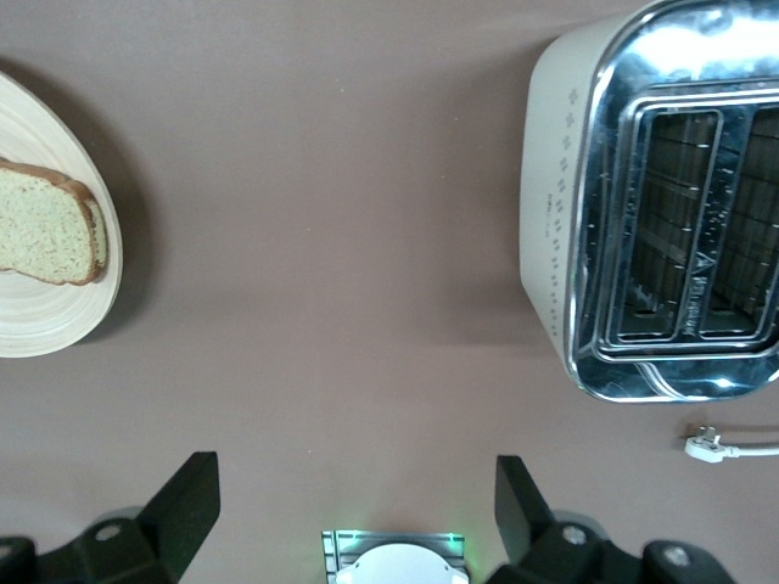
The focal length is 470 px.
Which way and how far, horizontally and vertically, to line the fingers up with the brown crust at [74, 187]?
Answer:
27 centimetres left, 12 centimetres up
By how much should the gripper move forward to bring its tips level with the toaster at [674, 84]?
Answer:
about 9 centimetres
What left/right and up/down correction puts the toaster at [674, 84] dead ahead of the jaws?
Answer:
16 centimetres right, 16 centimetres up
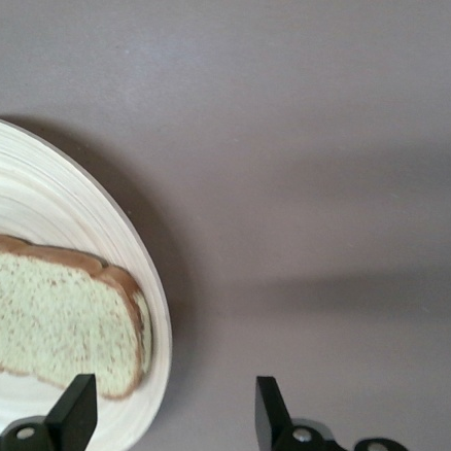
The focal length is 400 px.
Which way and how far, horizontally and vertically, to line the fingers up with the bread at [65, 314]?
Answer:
9 centimetres left, 0 centimetres up
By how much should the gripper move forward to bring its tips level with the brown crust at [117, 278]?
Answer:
about 10 centimetres
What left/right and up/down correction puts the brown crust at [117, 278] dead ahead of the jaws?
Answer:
4 centimetres left, 3 centimetres up
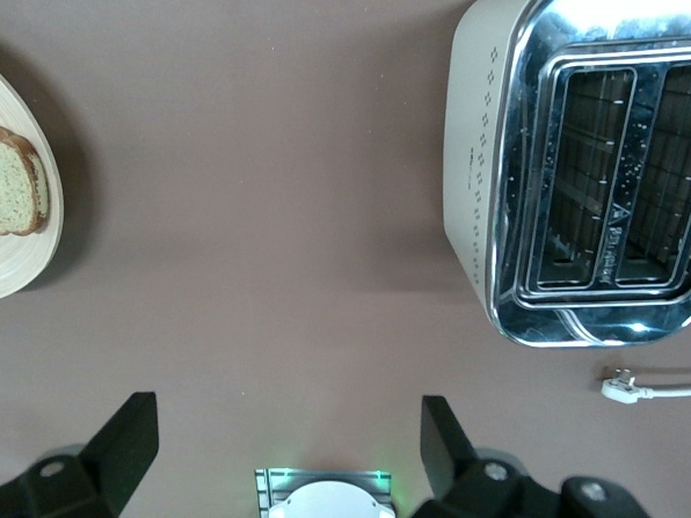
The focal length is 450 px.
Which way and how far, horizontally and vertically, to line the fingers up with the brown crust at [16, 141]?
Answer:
27 centimetres left, 12 centimetres up
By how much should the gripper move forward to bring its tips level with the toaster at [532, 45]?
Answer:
about 10 centimetres
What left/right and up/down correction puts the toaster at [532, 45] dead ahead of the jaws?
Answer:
13 centimetres right, 16 centimetres up
